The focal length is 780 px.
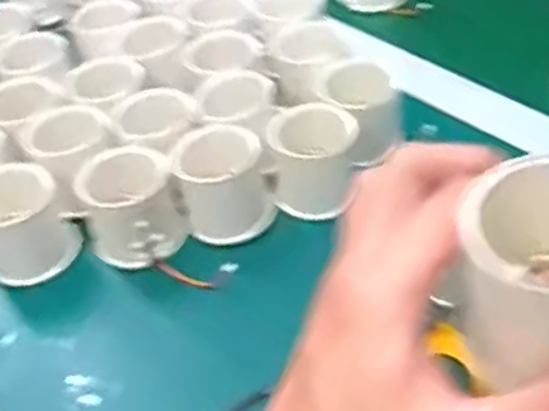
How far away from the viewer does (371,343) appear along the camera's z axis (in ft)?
0.724

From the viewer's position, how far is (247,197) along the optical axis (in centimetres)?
48.6

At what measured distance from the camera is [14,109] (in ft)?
1.701

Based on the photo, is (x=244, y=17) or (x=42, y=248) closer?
(x=42, y=248)

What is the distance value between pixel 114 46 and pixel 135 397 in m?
0.259

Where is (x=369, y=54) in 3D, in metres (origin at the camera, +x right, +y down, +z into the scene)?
(0.064, -0.103, 0.529)

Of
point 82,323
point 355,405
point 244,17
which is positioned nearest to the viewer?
point 355,405

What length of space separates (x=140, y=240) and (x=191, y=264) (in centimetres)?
3.3

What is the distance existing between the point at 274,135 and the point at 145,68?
0.377ft

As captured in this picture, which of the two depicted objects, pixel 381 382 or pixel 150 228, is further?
pixel 150 228

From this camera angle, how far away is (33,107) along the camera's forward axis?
51.4 centimetres

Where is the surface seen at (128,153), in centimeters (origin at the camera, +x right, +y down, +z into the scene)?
(-8.8, -3.2, 47.5)

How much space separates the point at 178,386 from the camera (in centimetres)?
42.2

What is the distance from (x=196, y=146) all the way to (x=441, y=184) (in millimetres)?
256

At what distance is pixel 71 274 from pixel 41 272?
0.019 m

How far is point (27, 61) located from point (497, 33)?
538 mm

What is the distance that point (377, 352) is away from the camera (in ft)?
0.720

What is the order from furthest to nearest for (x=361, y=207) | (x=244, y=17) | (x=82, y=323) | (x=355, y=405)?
(x=244, y=17) > (x=82, y=323) > (x=361, y=207) > (x=355, y=405)

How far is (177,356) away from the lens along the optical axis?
43.2cm

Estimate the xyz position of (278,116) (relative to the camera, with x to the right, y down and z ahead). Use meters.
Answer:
(0.002, -0.054, 0.474)

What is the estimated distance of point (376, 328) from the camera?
0.728ft

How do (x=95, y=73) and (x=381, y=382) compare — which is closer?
(x=381, y=382)

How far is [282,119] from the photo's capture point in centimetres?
47.5
